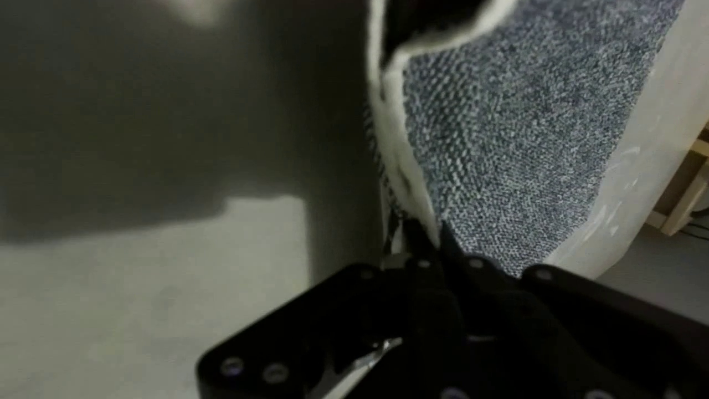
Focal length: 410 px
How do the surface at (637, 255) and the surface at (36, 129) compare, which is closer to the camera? The closer one is the surface at (36, 129).
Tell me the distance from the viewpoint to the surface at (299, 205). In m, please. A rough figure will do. 0.18 meters or so.
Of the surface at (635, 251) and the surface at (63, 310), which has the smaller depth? I'd say the surface at (63, 310).
